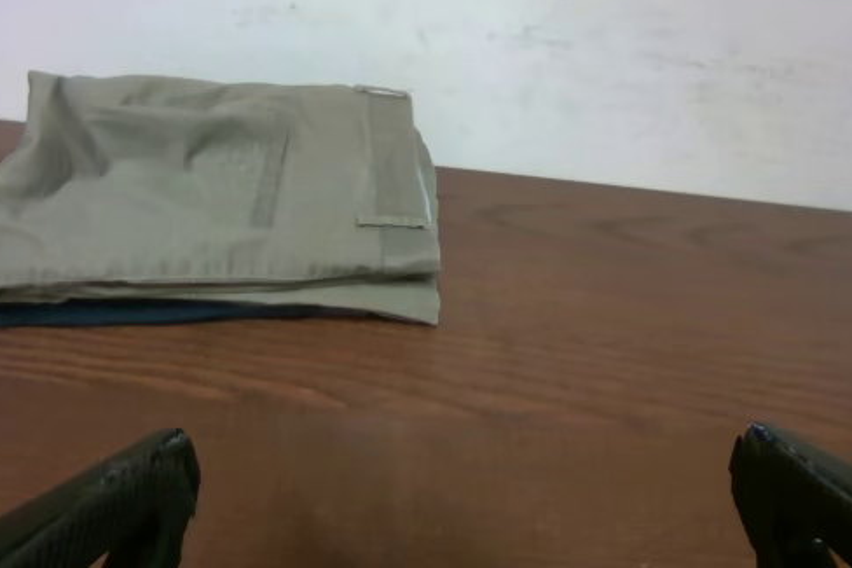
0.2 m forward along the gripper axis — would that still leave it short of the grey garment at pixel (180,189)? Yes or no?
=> Yes.
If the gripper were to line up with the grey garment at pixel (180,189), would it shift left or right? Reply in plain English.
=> Relative to the gripper, the grey garment at pixel (180,189) is on the left.
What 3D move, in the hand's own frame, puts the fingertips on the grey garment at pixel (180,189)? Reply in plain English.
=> In the end effector's frame, the offset from the fingertips to the grey garment at pixel (180,189) is 0.184 m to the left, 0.050 m down and 0.274 m forward.
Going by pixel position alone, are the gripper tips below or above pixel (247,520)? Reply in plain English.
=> The gripper tips appear above pixel (247,520) in the image.
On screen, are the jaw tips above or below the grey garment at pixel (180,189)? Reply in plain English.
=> In the image, the jaw tips are below the grey garment at pixel (180,189).
